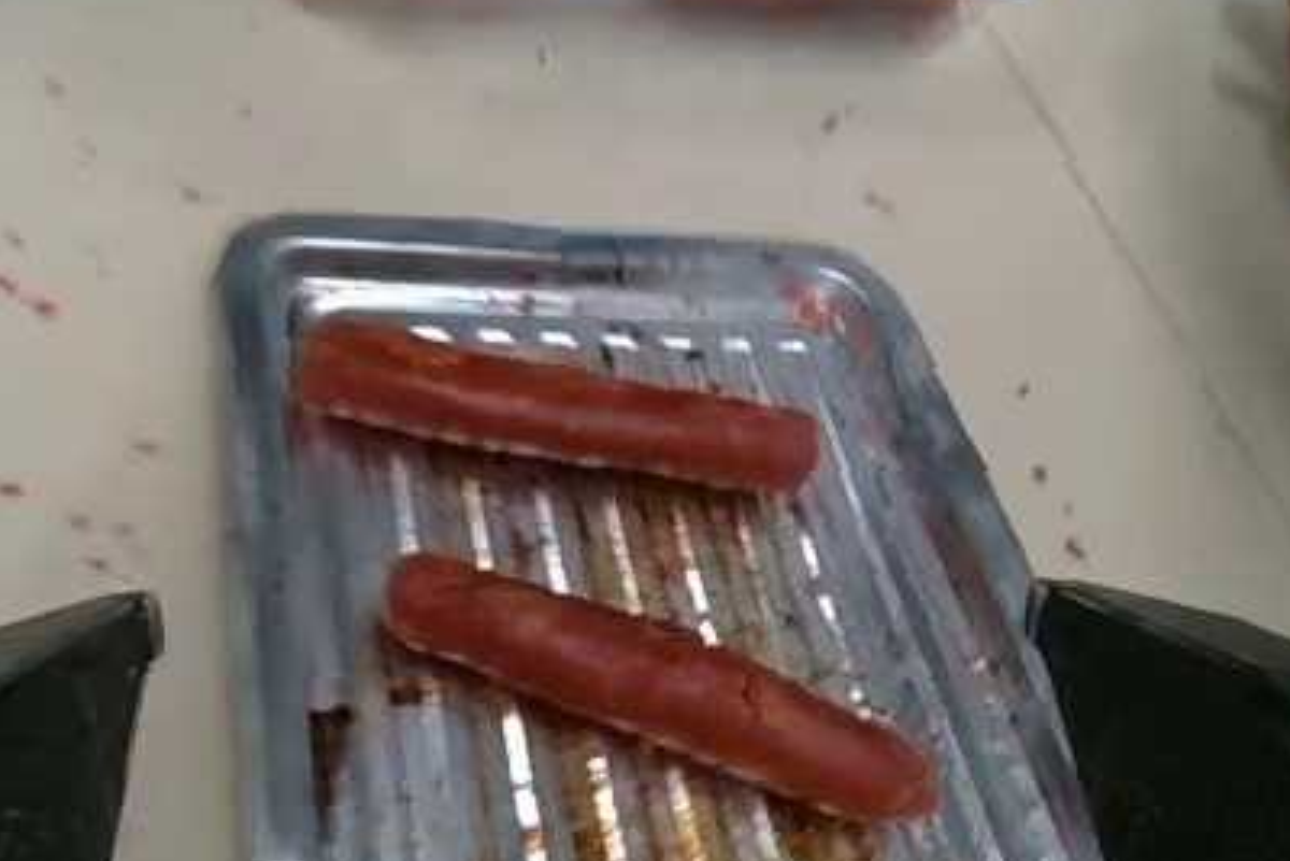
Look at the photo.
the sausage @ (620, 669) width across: 1.7 cm.
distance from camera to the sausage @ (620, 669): 18.7 cm.
